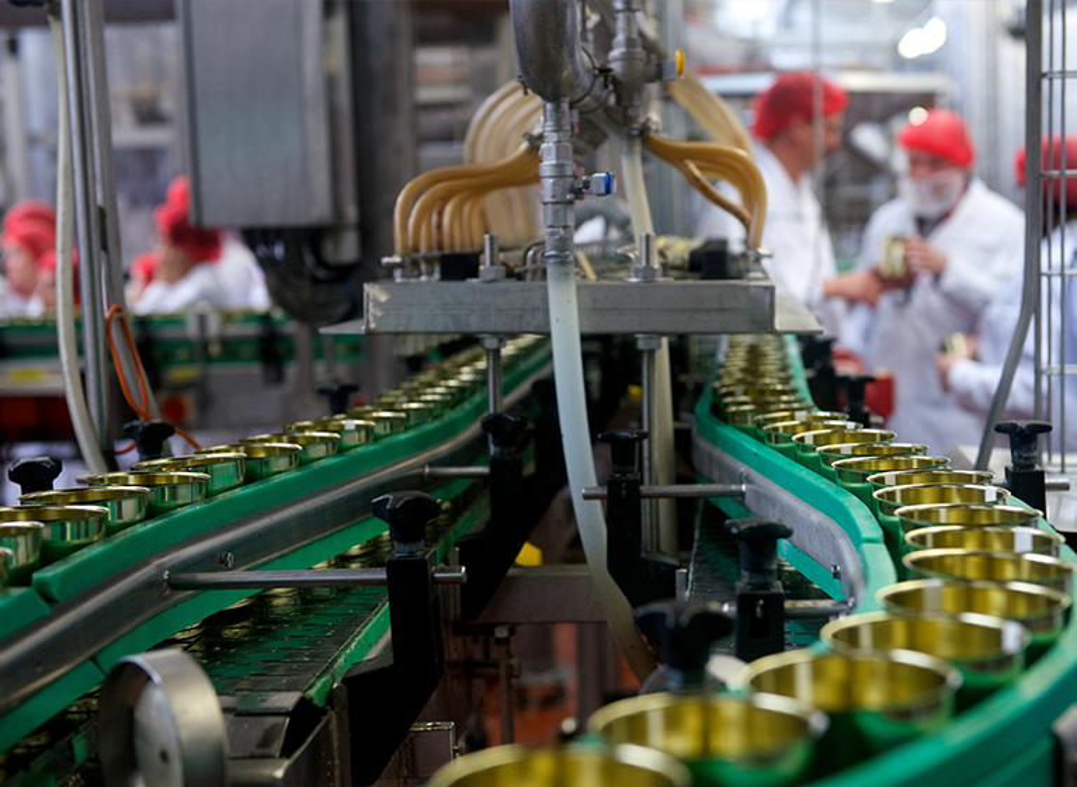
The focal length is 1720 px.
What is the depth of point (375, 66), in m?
2.723
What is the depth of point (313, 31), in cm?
259.0
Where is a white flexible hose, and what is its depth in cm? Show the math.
Pixel: (66, 267)
Endpoints: (49, 14), (91, 470)
Size in pixels = √((91 − 49)² + (470 − 14)²) = 458 px
Actual size ≈ 48.0 cm
Distance = focal length × actual size / size in pixels = 1720 × 48.0 / 458 = 180.3 cm
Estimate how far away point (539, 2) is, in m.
1.421
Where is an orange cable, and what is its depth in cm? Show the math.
Pixel: (138, 371)
Endpoints: (108, 309), (195, 449)
Size in pixels = √((195 − 108)² + (449 − 309)²) = 165 px
Actual size ≈ 17.7 cm
Distance = focal length × actual size / size in pixels = 1720 × 17.7 / 165 = 184.5 cm
